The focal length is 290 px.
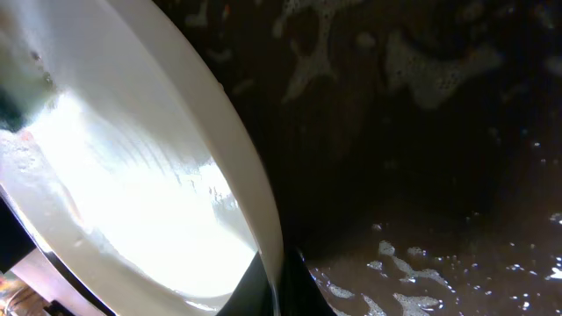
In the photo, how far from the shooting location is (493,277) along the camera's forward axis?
0.198ft

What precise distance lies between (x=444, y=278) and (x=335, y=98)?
0.050m

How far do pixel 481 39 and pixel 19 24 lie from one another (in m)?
0.151

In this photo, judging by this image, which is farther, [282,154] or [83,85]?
[83,85]

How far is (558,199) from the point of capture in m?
0.048

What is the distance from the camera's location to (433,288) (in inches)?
2.74

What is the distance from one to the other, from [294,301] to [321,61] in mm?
51

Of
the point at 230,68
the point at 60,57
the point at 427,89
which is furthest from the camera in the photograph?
the point at 60,57

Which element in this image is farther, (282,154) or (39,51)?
(39,51)

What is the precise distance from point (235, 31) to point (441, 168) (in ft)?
0.174

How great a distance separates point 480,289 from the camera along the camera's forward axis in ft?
0.207

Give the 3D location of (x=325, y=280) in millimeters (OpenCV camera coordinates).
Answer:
(15, 39, 89)

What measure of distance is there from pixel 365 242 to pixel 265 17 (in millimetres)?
59

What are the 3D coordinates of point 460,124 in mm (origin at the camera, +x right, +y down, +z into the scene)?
(32, -6, 50)

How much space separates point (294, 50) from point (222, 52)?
20 mm

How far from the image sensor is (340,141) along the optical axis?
65mm

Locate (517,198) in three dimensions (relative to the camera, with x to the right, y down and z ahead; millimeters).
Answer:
(43, 8, 51)

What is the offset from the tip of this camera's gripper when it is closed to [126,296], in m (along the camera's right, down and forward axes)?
(-0.090, 0.048, 0.073)

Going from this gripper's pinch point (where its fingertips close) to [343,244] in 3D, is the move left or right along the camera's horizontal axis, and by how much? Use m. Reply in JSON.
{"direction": "right", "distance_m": 0.018}

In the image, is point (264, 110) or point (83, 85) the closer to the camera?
point (264, 110)

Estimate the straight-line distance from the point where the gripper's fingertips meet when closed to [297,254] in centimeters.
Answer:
1.2

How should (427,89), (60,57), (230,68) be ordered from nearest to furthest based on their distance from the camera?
(427,89), (230,68), (60,57)

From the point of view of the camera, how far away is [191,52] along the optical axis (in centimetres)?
7.4

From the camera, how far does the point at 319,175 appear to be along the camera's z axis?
72 mm

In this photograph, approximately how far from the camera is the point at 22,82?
0.131 m

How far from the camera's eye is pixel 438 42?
0.047 m

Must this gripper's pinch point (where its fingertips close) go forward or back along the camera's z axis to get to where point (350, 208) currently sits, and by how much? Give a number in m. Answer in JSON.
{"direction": "back", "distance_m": 0.023}
